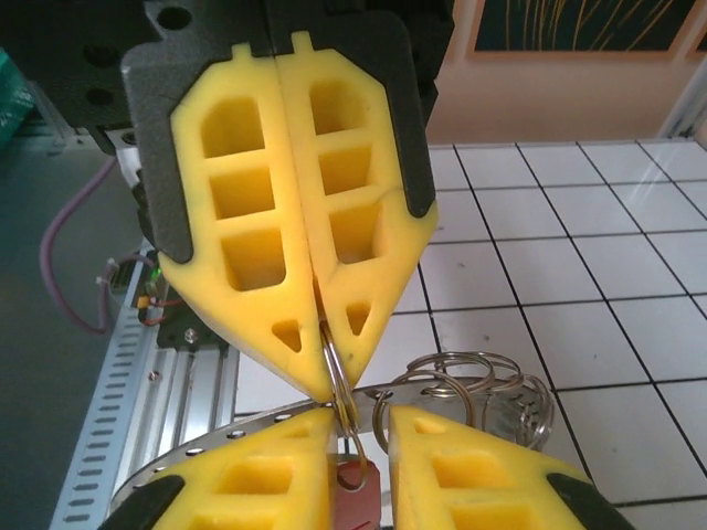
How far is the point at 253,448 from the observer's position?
0.07 m

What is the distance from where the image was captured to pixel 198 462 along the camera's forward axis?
6.8cm

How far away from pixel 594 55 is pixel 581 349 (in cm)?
48.4

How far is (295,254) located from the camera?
0.08 meters

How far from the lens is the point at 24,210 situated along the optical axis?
55.3cm

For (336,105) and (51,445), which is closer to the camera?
(336,105)

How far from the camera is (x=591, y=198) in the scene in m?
0.60

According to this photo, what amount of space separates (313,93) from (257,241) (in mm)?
29

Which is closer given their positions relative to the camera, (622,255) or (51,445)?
(51,445)

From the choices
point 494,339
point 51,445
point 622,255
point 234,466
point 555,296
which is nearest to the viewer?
point 234,466

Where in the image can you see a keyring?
[338, 370]

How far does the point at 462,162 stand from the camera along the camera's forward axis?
645 millimetres

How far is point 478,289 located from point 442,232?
3.76 inches

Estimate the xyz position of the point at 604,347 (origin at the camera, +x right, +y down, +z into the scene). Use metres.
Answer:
(0.258, 0.080, 0.443)

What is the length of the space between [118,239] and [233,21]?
0.52 m

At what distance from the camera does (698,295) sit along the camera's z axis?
0.49 metres

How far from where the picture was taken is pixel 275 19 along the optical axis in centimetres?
7.8

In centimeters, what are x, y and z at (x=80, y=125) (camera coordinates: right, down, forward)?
(-7.0, -3.7, 11.0)
